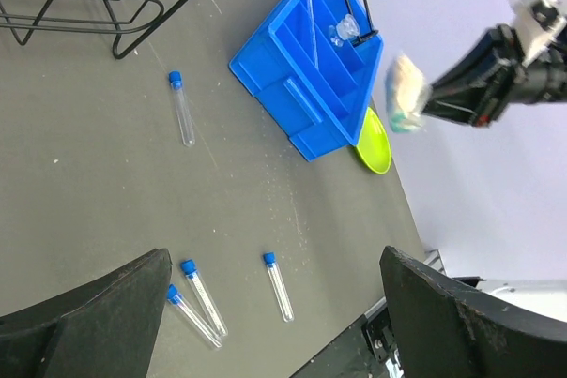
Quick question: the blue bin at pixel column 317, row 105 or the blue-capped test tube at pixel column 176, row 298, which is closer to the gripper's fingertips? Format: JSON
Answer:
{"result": "blue-capped test tube"}
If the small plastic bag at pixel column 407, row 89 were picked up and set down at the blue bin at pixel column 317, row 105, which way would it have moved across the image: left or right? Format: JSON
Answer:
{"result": "left"}
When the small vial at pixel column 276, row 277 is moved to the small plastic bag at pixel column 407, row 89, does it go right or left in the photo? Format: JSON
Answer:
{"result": "right"}
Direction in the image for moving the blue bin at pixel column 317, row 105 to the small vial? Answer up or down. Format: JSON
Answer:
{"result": "down"}
